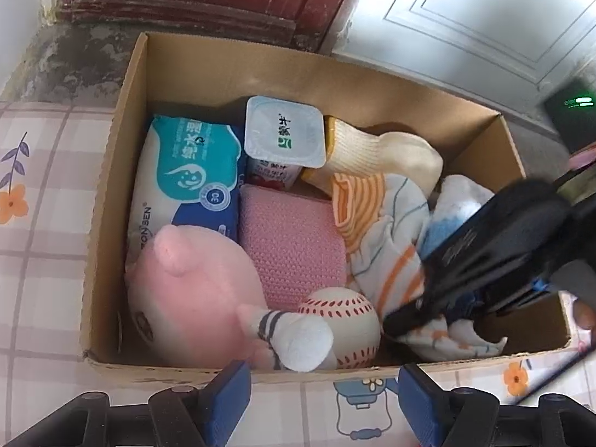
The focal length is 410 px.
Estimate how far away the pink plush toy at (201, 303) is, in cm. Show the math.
True span: about 8.5 cm
Opposite edges: (142, 250), (274, 368)
Span in the image = sqrt((274 - 142)^2 + (368 - 250)^2) = 177 px
Distance = focal length * true span / span in the image = 410 * 8.5 / 177 = 19.7 cm
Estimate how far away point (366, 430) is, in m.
0.298
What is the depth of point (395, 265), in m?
0.289
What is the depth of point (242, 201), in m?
0.292
